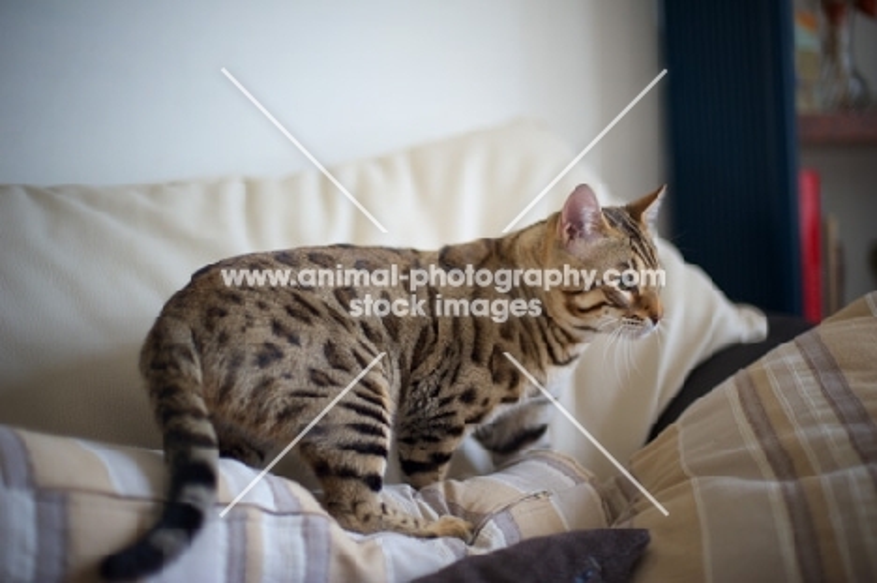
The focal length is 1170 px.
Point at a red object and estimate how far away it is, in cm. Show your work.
Location: (810, 244)
Edge pixels: (808, 169), (814, 323)
Size in pixels = √((814 − 808)² + (323 − 169)²) = 154 px
True size ≈ 23.0 cm
Depth = focal length × true size / size in pixels = 1170 × 23.0 / 154 = 174.7 cm
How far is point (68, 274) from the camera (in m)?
1.20
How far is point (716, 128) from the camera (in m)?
1.70
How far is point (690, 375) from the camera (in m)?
1.40
